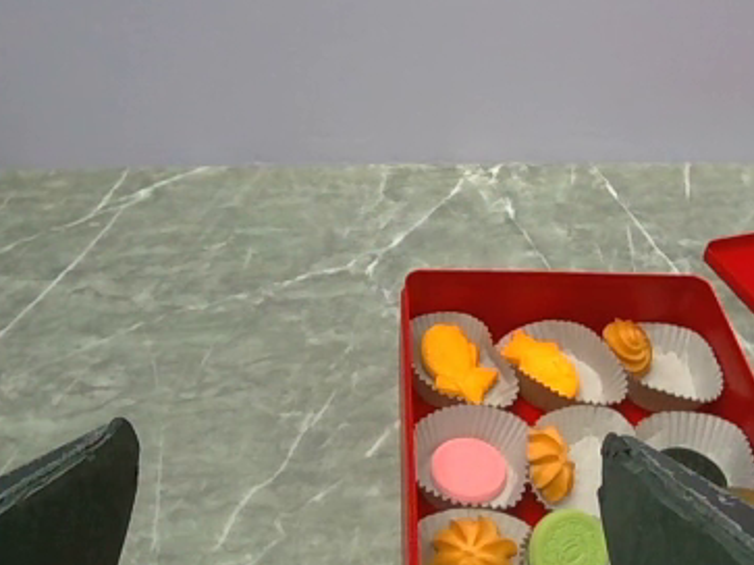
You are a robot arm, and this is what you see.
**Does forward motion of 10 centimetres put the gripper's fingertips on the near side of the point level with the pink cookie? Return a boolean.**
true

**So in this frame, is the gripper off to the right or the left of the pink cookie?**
left

